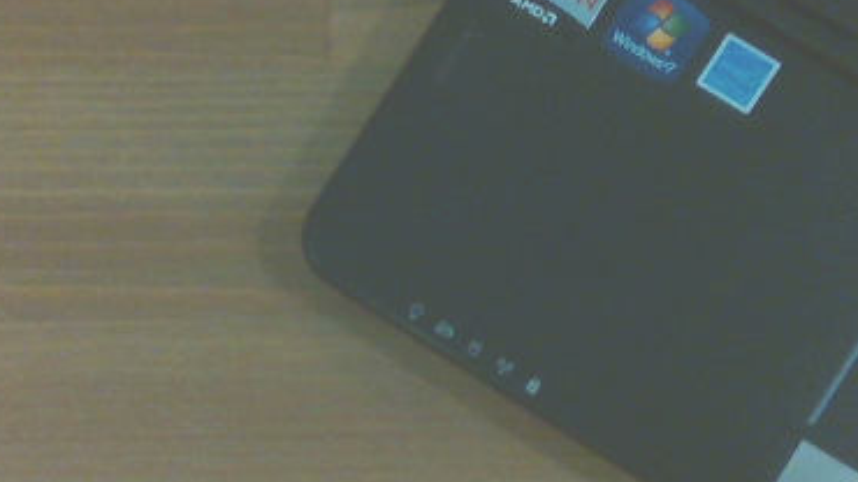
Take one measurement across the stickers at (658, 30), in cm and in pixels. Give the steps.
Physical size ≈ 1.4 cm
Endpoints: (622, 7), (692, 53)
Size in pixels = sqrt((692 - 622)^2 + (53 - 7)^2) = 84 px
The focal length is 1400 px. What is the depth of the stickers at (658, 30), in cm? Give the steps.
Depth = focal length * physical size / size in pixels = 1400 * 1.4 / 84 = 23.3 cm
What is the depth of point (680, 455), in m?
0.229
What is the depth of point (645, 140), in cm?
23.5
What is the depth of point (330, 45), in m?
0.252
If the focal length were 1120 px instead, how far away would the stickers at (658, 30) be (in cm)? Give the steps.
Depth = focal length * physical size / size in pixels = 1120 * 1.4 / 84 = 18.7 cm
